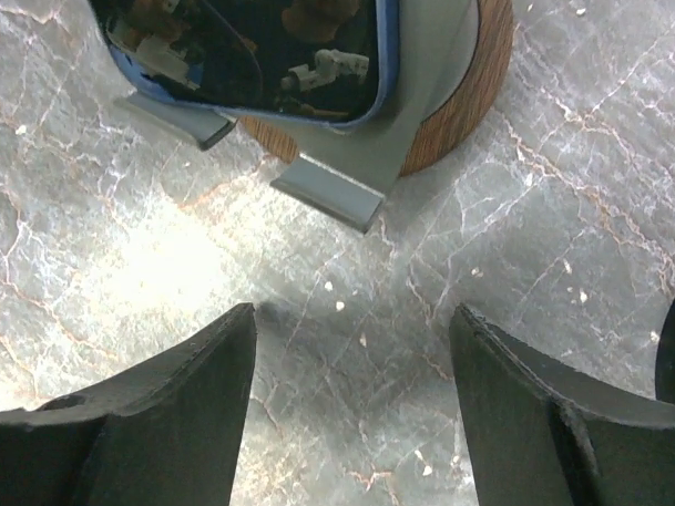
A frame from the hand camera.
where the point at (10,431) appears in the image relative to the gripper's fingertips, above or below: below
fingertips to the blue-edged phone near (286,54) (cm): 8.2
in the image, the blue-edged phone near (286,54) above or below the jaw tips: above
